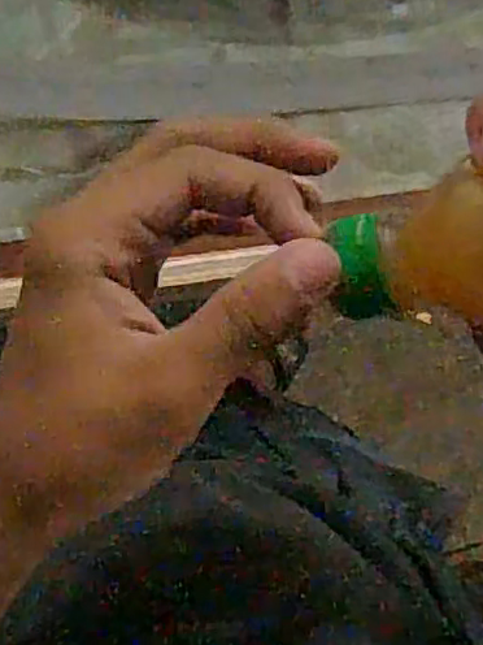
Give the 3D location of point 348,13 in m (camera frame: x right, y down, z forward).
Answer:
(0.075, -0.217, 0.519)

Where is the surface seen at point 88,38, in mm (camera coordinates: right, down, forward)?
(-100, -186, 482)

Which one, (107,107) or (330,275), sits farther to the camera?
(107,107)

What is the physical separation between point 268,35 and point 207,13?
4.5 centimetres

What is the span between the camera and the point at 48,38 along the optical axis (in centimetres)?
48.0

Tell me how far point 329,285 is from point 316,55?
351 millimetres

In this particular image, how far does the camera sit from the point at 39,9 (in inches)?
18.85

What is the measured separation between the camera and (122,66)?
48.5 cm

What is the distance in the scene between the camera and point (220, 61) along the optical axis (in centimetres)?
50.0

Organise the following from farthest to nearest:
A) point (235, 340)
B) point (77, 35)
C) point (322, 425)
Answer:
point (77, 35)
point (322, 425)
point (235, 340)

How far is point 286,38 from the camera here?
1.682 ft

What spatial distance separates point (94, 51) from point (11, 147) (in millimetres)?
83

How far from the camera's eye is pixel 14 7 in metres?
0.477

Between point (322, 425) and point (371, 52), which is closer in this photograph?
point (322, 425)

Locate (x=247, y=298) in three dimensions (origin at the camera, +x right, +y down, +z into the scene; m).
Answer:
(0.002, -0.007, 0.211)

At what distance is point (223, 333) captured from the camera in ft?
0.692

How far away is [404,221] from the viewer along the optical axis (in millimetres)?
209

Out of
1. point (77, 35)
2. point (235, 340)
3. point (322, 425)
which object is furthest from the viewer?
point (77, 35)

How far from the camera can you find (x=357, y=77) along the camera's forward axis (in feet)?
1.723

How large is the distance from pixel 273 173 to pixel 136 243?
0.045 m

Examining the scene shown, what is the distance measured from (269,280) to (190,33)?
0.340 m

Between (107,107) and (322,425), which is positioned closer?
(322,425)

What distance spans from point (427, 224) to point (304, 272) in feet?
0.118
